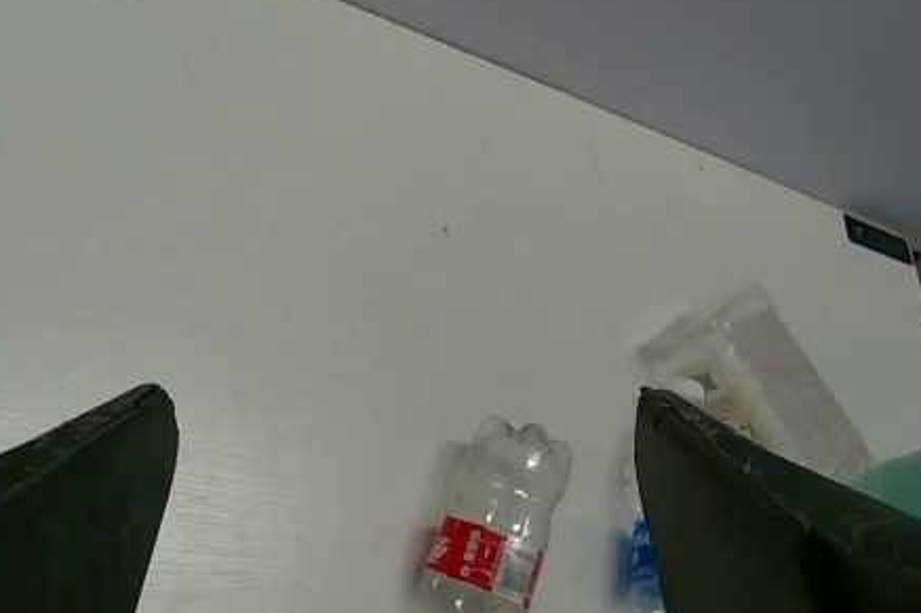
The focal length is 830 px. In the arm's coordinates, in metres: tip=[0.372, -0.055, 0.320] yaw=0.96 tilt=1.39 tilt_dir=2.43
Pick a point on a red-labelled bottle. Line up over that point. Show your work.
Red-labelled bottle: pixel (485, 557)
Where the gripper would land: (89, 608)
Error right in the picture ~ 0.186 m
Error up in the picture ~ 0.035 m
Picture right, in the arm's axes = (cos(yaw), sin(yaw)) = (cos(0.96), sin(0.96)) = (0.574, 0.819)
Picture up, in the arm's axes = (-sin(yaw), cos(yaw)) = (-0.819, 0.574)
Move = error right * picture right + error up * picture up = 0.186 * (0.574, 0.819) + 0.035 * (-0.819, 0.574) = (0.078, 0.172) m
Target = tip + move = (0.372, -0.055) + (0.078, 0.172) = (0.450, 0.117) m
Length of the move = sqrt(0.078**2 + 0.172**2) = 0.189 m
Lined up already (within 0.02 m)? 0.189 >= 0.02, so no
